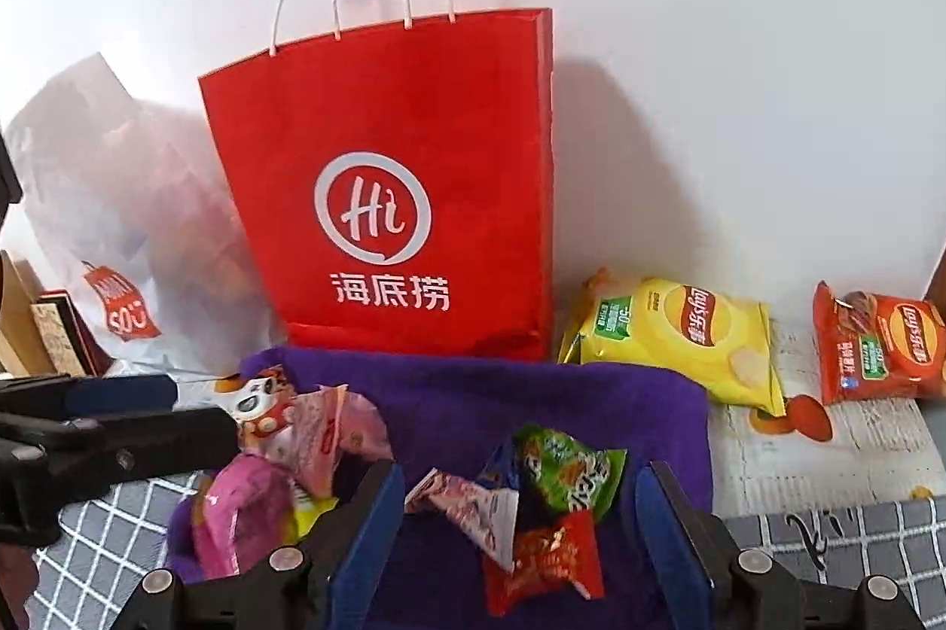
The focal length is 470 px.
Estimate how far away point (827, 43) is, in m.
0.253
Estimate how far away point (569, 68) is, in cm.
30.7
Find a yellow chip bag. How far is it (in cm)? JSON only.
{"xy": [706, 336], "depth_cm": 35.6}
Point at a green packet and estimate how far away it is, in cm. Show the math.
Position in the image: (576, 478)
Endpoints: (552, 509), (573, 439)
Size in the image = sqrt((573 - 552)**2 + (509 - 439)**2) = 73 px
True size ~ 4.4 cm
Distance from the camera = focal length * true size / size in the image = 470 * 4.4 / 73 = 28.3 cm
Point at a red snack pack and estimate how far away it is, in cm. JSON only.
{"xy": [881, 345], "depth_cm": 34.1}
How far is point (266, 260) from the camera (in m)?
0.320
